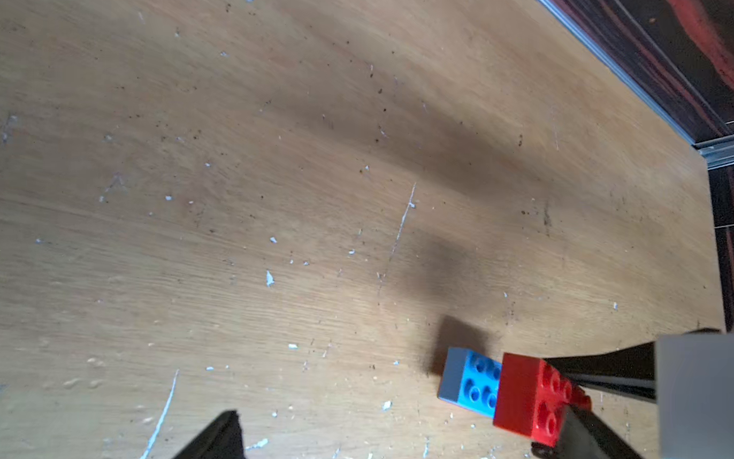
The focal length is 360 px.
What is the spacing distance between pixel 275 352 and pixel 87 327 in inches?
3.36

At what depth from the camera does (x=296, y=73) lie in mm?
242

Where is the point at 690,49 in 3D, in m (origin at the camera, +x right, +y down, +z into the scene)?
(0.454, -0.237, 0.462)

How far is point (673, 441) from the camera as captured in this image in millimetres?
79

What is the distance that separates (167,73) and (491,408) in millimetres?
267

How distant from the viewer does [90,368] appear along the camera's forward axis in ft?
0.563

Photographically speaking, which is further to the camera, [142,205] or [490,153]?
[490,153]

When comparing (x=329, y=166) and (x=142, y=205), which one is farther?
(x=329, y=166)

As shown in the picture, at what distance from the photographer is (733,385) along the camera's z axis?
0.072 meters

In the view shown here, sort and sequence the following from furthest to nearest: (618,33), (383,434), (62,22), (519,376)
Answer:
(618,33) → (383,434) → (62,22) → (519,376)

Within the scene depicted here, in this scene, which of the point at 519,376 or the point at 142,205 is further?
the point at 142,205

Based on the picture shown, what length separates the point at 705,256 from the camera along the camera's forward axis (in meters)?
0.555

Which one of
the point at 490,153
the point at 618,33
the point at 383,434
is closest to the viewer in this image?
the point at 383,434

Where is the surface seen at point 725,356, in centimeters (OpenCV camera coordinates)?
(8.2, 2.7, 7.5)

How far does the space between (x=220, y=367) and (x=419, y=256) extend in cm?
14.4

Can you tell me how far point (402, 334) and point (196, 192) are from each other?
15.3 centimetres

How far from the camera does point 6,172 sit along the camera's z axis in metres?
0.168

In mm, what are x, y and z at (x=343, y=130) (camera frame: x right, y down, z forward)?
(-14, -65, 252)

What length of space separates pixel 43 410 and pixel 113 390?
0.076ft

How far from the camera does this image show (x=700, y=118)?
572 millimetres

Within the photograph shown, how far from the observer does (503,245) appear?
314 mm

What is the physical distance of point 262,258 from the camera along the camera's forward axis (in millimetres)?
213

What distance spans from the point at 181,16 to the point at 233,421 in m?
0.210
